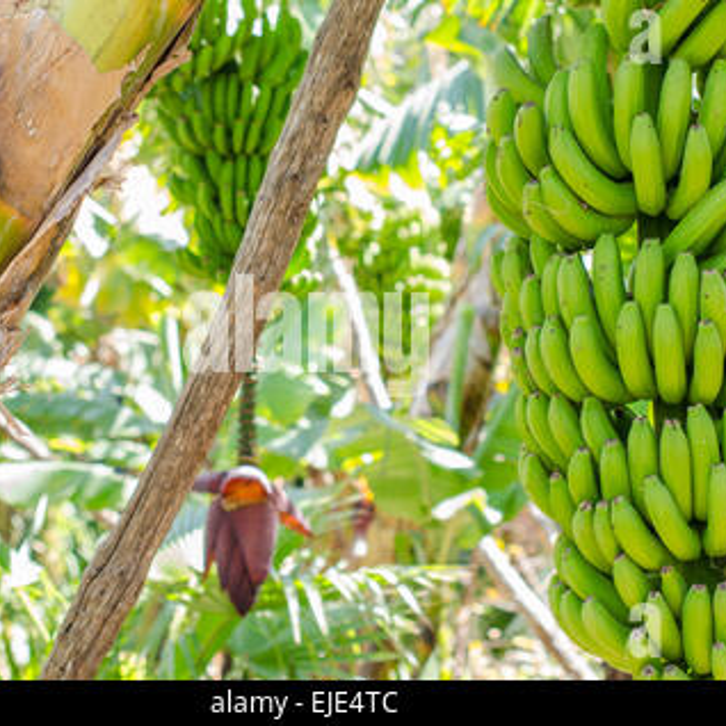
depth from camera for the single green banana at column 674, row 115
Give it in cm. Approximately 198.5 centimetres.
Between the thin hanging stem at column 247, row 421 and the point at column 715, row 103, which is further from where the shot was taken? The thin hanging stem at column 247, row 421 is the more distant one.
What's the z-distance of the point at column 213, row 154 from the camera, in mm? Roughly 3022 millimetres.
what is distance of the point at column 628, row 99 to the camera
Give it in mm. It's roughly 2003 millimetres from the lens.
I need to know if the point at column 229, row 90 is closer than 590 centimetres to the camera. yes
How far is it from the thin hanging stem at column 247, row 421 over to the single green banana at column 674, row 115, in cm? It comes to 120.7 centimetres.
